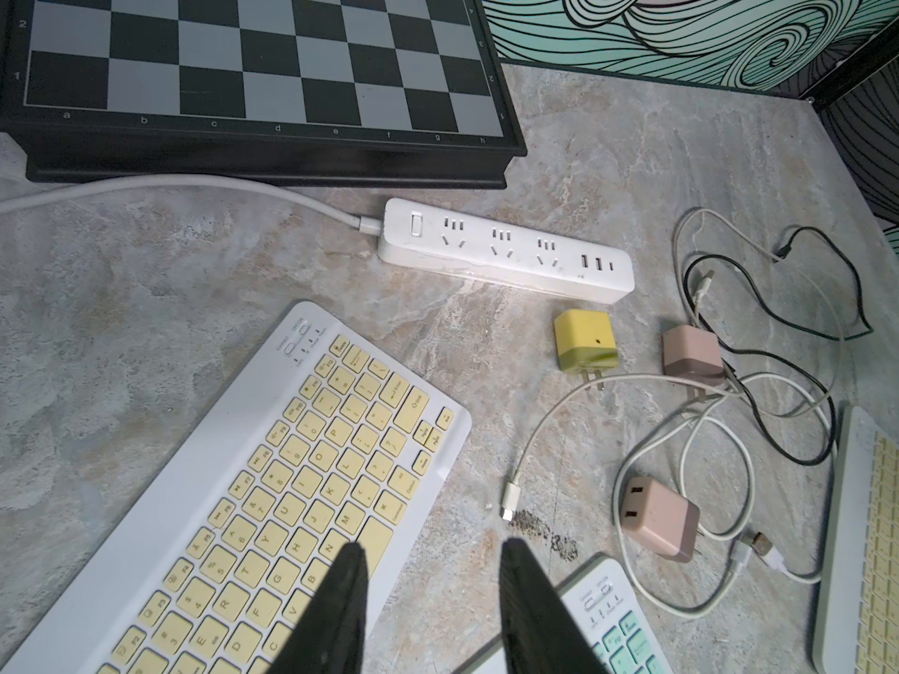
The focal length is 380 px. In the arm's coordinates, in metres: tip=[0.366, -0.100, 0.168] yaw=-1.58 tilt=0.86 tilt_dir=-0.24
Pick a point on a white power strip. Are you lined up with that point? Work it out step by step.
White power strip: pixel (436, 240)
Spot straight below the gripper: (365, 520)
Error right in the picture ≈ 0.039 m
Error up in the picture ≈ 0.187 m
Picture right, in the arm's axes = (cos(yaw), sin(yaw)) = (cos(-1.58), sin(-1.58)) = (-0.009, -1.000)
Picture up, in the arm's axes = (-sin(yaw), cos(yaw)) = (1.000, -0.009)
Move = error right × picture right + error up × picture up = 0.039 × (-0.009, -1.000) + 0.187 × (1.000, -0.009) = (0.187, -0.041) m
New position = tip + move = (0.366, -0.100) + (0.187, -0.041) = (0.553, -0.141) m
Length of the move = √(0.187² + (-0.041)²) = 0.191 m
Lined up (within 0.02 m)? 0.191 ≥ 0.02, so no
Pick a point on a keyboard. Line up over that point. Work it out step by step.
Keyboard: pixel (312, 464)
Spot straight below the gripper: (365, 520)
Error right in the picture ≈ -0.036 m
Error up in the picture ≈ 0.032 m
Picture right, in the arm's axes = (cos(yaw), sin(yaw)) = (cos(-1.58), sin(-1.58)) = (-0.009, -1.000)
Picture up, in the arm's axes = (-sin(yaw), cos(yaw)) = (1.000, -0.009)
Move = error right × picture right + error up × picture up = -0.036 × (-0.009, -1.000) + 0.032 × (1.000, -0.009) = (0.032, 0.036) m
New position = tip + move = (0.366, -0.100) + (0.032, 0.036) = (0.398, -0.064) m
Length of the move = √(0.032² + 0.036²) = 0.048 m
Already lined up (within 0.02 m)? 0.048 ≥ 0.02, so no
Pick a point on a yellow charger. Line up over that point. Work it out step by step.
Yellow charger: pixel (586, 345)
Spot straight below the gripper: (365, 520)
Error right in the picture ≈ 0.163 m
Error up in the picture ≈ 0.118 m
Picture right, in the arm's axes = (cos(yaw), sin(yaw)) = (cos(-1.58), sin(-1.58)) = (-0.009, -1.000)
Picture up, in the arm's axes = (-sin(yaw), cos(yaw)) = (1.000, -0.009)
Move = error right × picture right + error up × picture up = 0.163 × (-0.009, -1.000) + 0.118 × (1.000, -0.009) = (0.117, -0.164) m
New position = tip + move = (0.366, -0.100) + (0.117, -0.164) = (0.483, -0.264) m
Length of the move = √(0.117² + (-0.164)²) = 0.201 m
Already lined up (within 0.02 m)? 0.201 ≥ 0.02, so no
